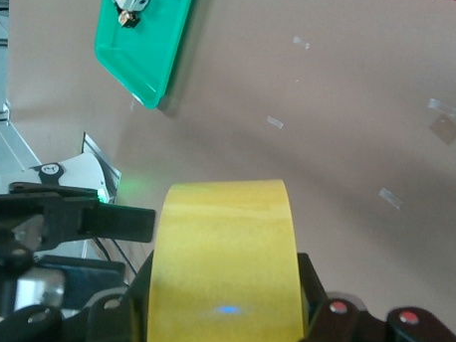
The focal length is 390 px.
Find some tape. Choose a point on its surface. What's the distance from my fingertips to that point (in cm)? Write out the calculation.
Where the fingertips would meet: pixel (234, 271), depth ≈ 16.4 cm
Tape: pixel (224, 296), depth ≈ 13.2 cm
Ahead = object depth - fingertip depth = 13.2 - 16.4 = -3.2 cm
Right of the fingertips ≈ -0.1 cm
Down from the fingertips ≈ -0.3 cm
Total distance = √(ahead² + right² + down²) = √((-3.2)² + (-0.1)² + (-0.3)²) = 3.2 cm
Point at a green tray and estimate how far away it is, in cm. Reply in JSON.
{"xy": [138, 55], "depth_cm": 80.6}
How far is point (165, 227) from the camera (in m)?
0.15
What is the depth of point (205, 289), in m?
0.13
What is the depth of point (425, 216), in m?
0.47
